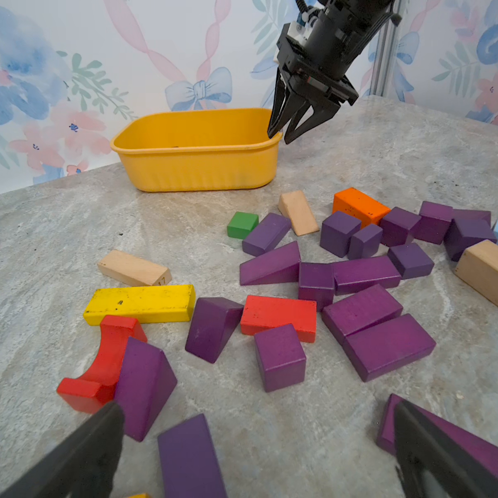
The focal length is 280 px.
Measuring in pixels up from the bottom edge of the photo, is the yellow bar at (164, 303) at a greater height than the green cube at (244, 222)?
no
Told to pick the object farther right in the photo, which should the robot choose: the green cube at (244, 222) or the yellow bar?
the green cube
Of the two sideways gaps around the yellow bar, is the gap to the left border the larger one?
no
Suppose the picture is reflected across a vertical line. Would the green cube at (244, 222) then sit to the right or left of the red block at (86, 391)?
left
